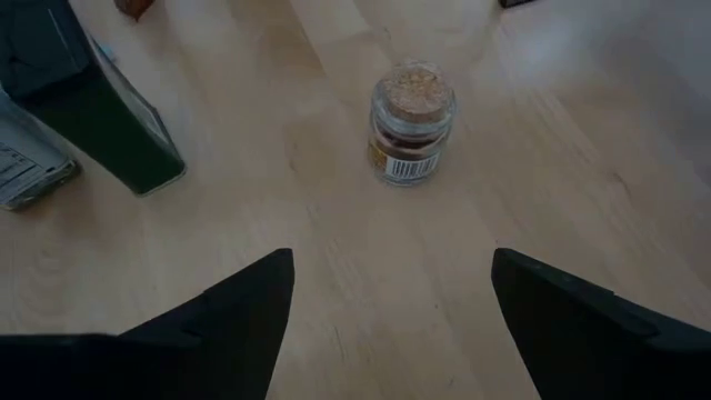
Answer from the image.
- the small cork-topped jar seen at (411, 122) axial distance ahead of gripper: 6.5 centimeters
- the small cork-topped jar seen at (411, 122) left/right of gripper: right
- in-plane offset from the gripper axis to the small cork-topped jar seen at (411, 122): right 1.2 centimeters; up 3.2 centimeters
